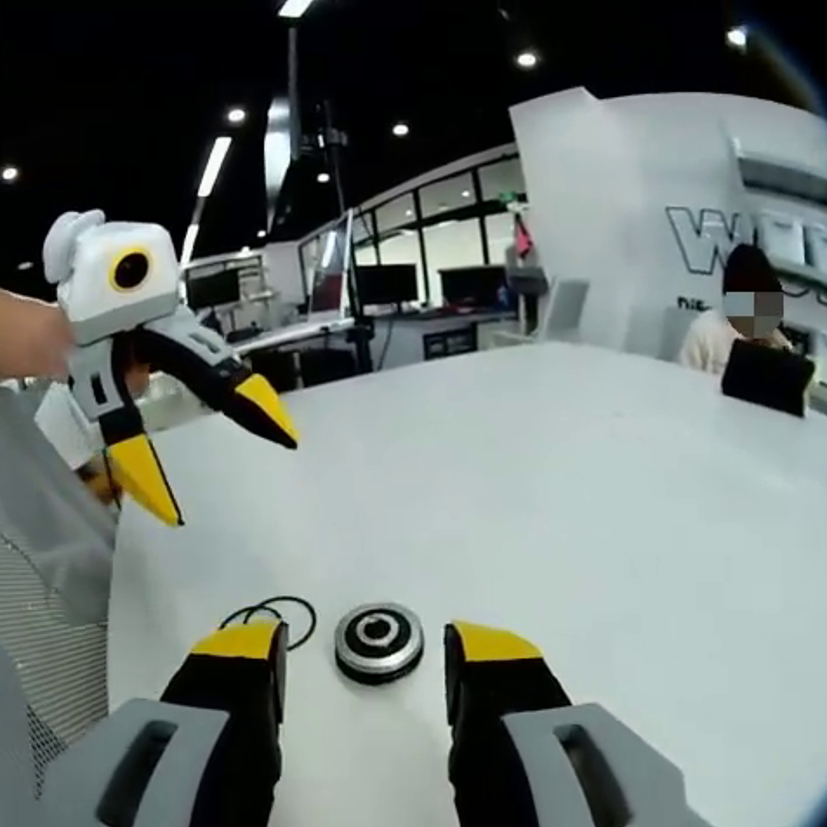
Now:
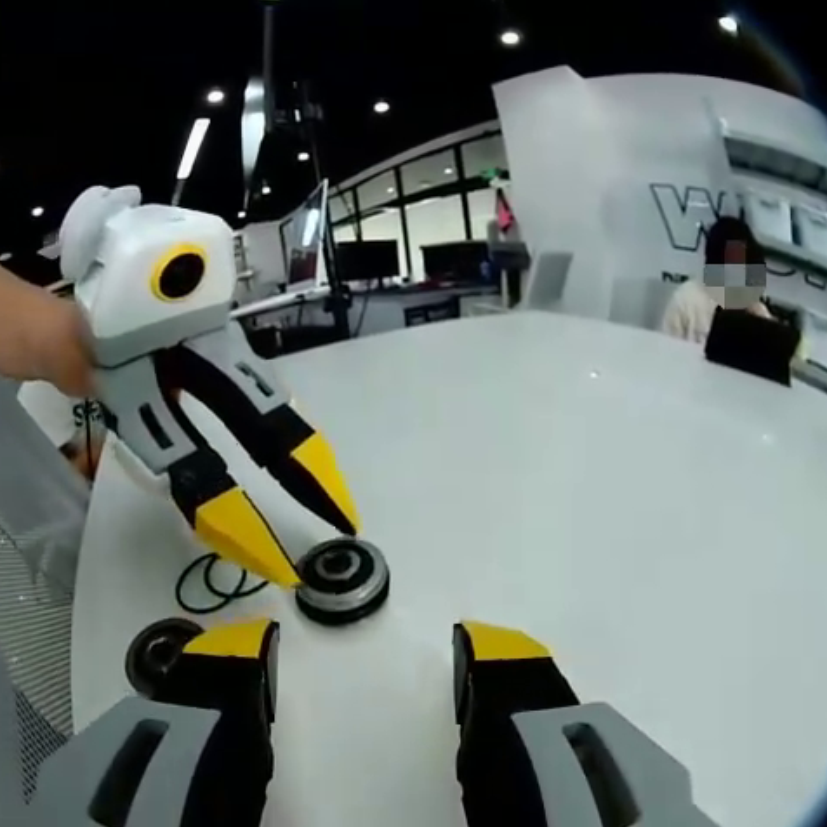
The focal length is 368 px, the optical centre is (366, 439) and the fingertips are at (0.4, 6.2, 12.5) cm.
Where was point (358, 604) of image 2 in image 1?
[394, 667]
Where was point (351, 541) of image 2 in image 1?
[388, 606]
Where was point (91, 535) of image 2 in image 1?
[120, 567]
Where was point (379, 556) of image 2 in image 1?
[413, 619]
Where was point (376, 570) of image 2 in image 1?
[412, 635]
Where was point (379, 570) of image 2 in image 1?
[415, 635]
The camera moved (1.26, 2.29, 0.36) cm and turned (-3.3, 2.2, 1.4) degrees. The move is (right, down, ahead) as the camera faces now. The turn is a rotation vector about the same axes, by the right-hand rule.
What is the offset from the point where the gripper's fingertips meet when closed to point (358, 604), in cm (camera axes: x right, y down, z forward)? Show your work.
In image 1: (394, 667)
Lens distortion: too large to triangulate
Depth ≈ 13.9 cm
Right of the camera ≈ -0.3 cm
Down from the camera ≈ 6.7 cm
Offset = (right, down, depth) - fingertips = (-0.3, 6.7, 13.9) - (0.4, 6.2, 12.5) = (-0.7, 0.5, 1.4) cm
Between the fingers? maybe
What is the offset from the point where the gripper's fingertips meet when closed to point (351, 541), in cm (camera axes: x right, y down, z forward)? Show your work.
In image 1: (388, 606)
Lens distortion: too large to triangulate
Depth ≈ 17.1 cm
Right of the camera = (x - centre x) * depth / focal length = (351 - 366) * 17.1 / 368 = -0.7 cm
Down from the camera = (y - centre y) * depth / focal length = (541 - 439) * 17.1 / 368 = 4.7 cm
Offset = (right, down, depth) - fingertips = (-0.7, 4.7, 17.1) - (0.4, 6.2, 12.5) = (-1.1, -1.5, 4.6) cm
Between the fingers? no
